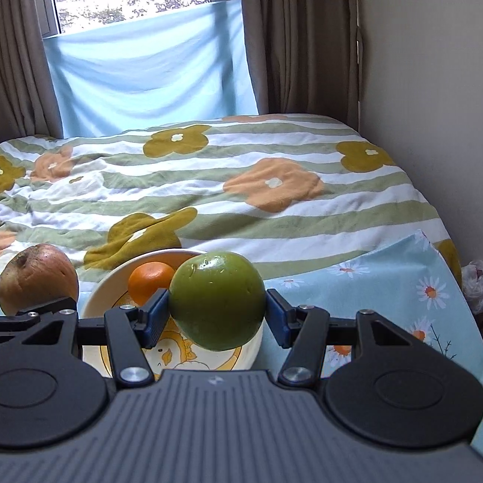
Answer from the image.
Comparing the green apple at pixel (216, 291) and the light blue daisy cloth at pixel (406, 281), the more distant object is the light blue daisy cloth.
In reality, the green apple at pixel (216, 291) is 0.045 meters wide.
Between the green apple at pixel (216, 291) and the flowered quilt at pixel (296, 193), the distance is 0.668 meters.
Measured from the camera, the flowered quilt at pixel (296, 193) is 0.737 meters away.
